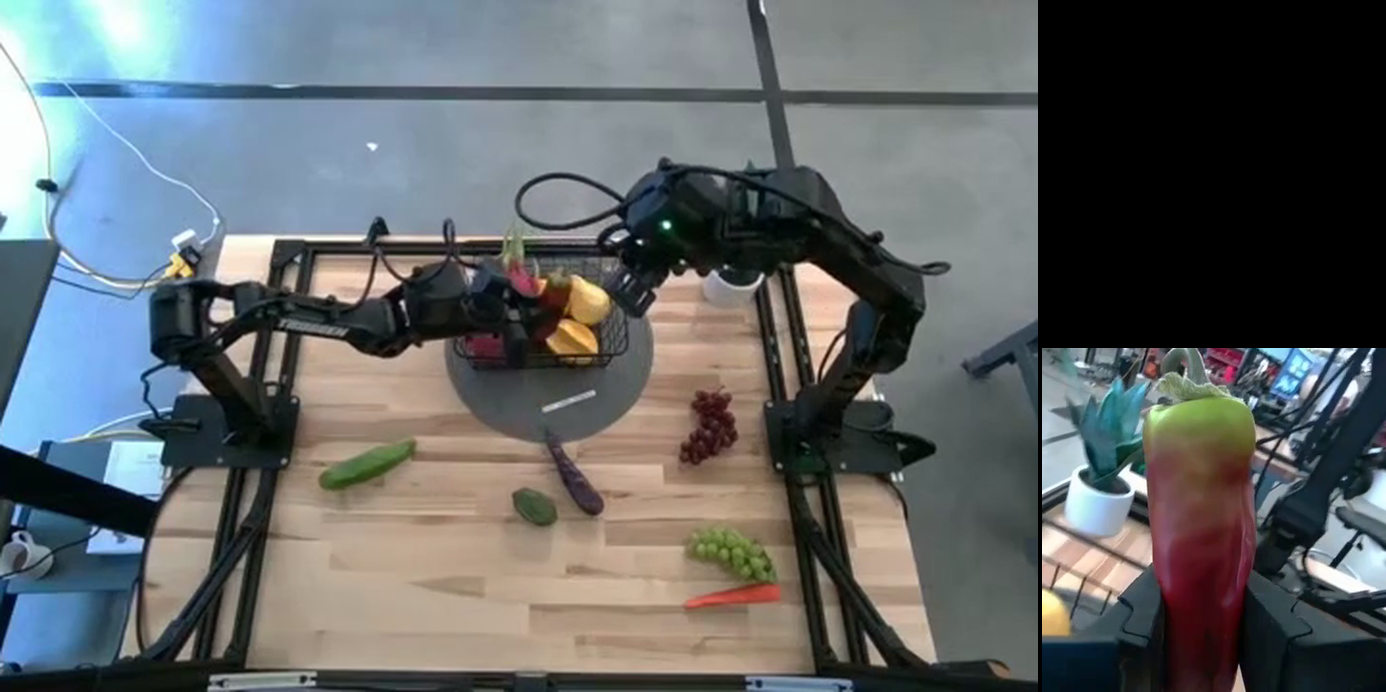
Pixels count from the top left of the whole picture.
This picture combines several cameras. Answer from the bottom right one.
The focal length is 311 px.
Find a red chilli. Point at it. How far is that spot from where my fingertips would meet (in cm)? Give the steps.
Where the fingertips would meet: pixel (1203, 577), depth: about 11.0 cm
Red chilli: pixel (1197, 520), depth: about 7.7 cm
Forward = object depth - fingertip depth = 7.7 - 11.0 = -3.3 cm
Right of the fingertips: about -0.5 cm
Down from the fingertips: about -2.0 cm
Distance = sqrt(forward^2 + right^2 + down^2) = sqrt((-3.3)^2 + (-0.5)^2 + (-2.0)^2) = 3.9 cm
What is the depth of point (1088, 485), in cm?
45.7
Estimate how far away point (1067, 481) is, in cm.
54.5
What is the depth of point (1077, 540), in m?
0.442
